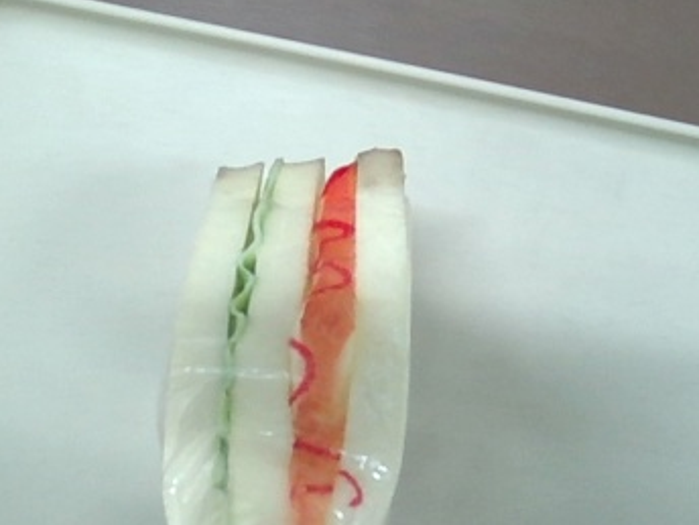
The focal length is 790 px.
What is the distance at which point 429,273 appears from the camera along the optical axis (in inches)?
10.37

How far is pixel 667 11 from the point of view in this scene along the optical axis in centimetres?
25.4

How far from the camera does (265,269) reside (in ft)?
0.500

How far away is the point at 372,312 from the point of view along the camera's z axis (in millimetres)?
146

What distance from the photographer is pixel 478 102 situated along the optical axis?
0.845ft

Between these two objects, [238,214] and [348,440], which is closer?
[348,440]

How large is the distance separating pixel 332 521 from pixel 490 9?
182 mm

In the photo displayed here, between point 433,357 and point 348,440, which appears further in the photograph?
point 433,357

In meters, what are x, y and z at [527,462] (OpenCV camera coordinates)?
(0.062, 0.070, 0.270)

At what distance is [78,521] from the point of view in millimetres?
277

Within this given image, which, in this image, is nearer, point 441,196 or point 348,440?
point 348,440

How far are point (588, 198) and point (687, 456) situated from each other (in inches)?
3.79

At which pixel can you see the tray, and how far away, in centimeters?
(651,373), 26.5 centimeters

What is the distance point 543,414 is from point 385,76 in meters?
0.123

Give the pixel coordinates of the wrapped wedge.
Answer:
[295, 393]

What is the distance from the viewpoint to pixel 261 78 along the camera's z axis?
0.258m

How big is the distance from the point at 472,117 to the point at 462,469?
118mm

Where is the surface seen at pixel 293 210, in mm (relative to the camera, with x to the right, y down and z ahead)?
(-11, -10, 161)

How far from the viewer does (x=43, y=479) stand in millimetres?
275
